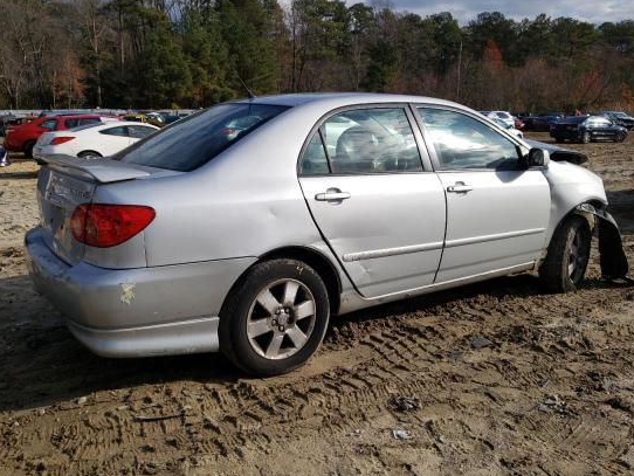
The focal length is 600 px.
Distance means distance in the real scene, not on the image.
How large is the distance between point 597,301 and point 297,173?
297cm

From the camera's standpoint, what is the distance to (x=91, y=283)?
2.88 m

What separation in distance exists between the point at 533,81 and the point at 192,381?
2881 inches

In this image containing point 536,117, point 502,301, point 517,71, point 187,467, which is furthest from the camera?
point 517,71

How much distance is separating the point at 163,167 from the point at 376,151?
1.32 m

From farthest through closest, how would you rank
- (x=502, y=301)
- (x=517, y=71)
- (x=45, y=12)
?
(x=517, y=71) > (x=45, y=12) > (x=502, y=301)

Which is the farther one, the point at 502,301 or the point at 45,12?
the point at 45,12

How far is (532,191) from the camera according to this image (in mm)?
4546

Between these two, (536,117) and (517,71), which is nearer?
(536,117)

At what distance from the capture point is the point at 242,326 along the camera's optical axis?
321 cm

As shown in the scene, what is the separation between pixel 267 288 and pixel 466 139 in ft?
6.45

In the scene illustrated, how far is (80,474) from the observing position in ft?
8.41

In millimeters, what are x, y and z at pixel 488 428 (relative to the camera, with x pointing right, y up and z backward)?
(854, -950, -2969)

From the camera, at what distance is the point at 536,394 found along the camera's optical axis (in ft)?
10.9

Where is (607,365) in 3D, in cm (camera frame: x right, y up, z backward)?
(181, -79, -369)

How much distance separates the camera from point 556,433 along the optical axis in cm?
294

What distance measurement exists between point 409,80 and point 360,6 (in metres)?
11.8

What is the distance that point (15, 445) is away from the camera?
277 centimetres

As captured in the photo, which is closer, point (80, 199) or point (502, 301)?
point (80, 199)

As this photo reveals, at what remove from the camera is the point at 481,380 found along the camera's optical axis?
348 centimetres

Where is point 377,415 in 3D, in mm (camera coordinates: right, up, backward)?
(309, -911, -3059)

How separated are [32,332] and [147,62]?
180 feet

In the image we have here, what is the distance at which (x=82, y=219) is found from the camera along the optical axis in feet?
9.74
